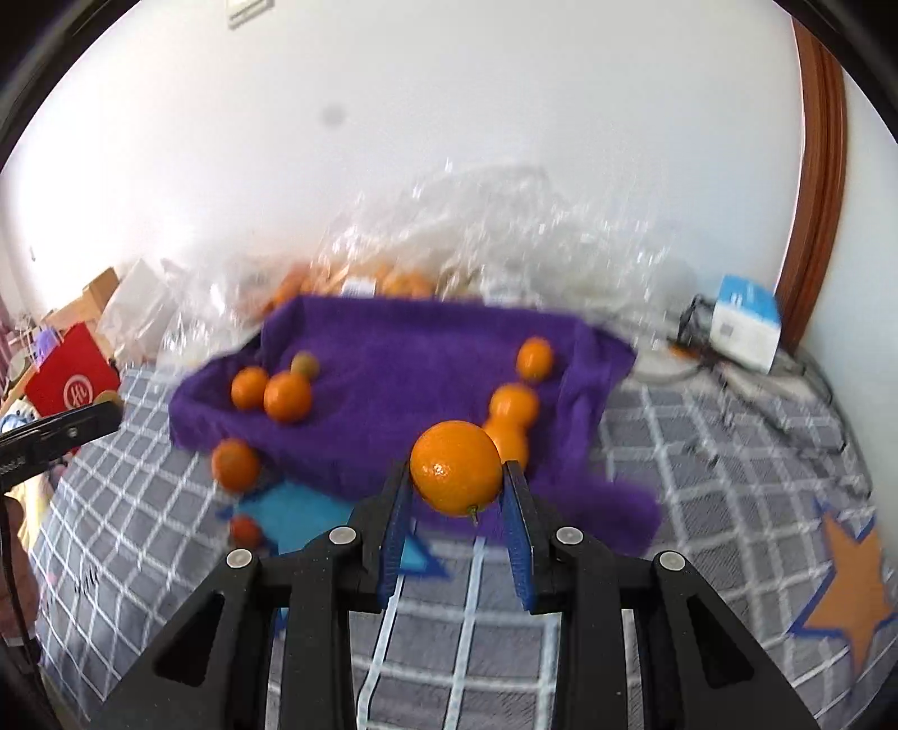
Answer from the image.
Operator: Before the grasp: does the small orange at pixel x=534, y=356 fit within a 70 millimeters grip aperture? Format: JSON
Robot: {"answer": true}
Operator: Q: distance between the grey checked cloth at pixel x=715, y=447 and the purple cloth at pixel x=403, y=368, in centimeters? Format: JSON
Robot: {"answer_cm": 27.7}
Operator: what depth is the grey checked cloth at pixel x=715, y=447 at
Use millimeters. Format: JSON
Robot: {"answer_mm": 210}
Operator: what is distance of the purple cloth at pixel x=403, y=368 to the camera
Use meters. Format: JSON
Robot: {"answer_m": 0.314}
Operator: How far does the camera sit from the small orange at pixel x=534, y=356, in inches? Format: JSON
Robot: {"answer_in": 10.8}
